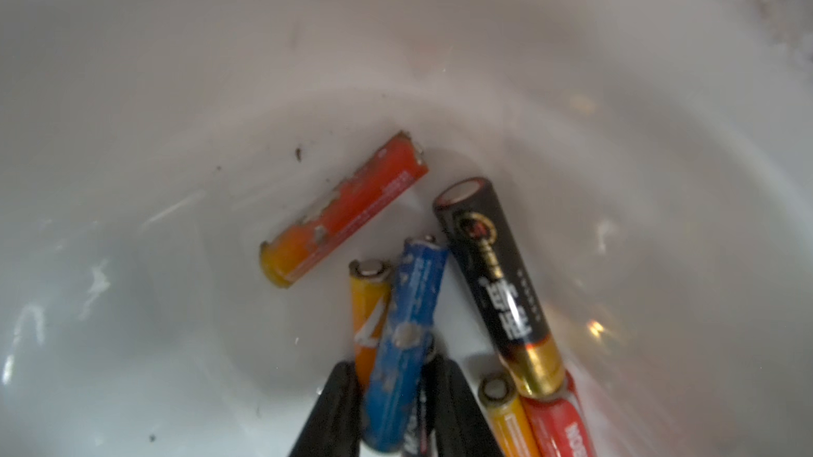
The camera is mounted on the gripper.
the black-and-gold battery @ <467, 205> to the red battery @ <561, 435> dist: 2in
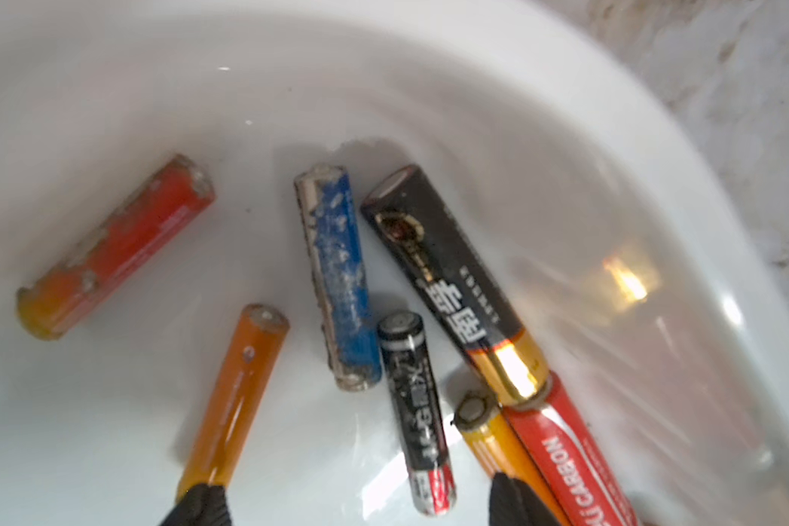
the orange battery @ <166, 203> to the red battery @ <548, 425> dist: 3in
